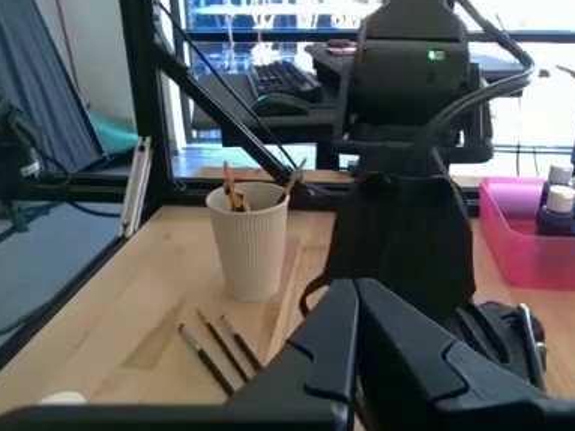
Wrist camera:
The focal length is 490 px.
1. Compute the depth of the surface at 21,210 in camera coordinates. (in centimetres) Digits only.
281
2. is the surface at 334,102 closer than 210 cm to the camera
Yes
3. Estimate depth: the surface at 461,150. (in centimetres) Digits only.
24
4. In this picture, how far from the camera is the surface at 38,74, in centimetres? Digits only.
290
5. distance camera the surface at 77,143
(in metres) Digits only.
3.24
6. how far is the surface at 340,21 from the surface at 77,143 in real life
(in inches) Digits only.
77
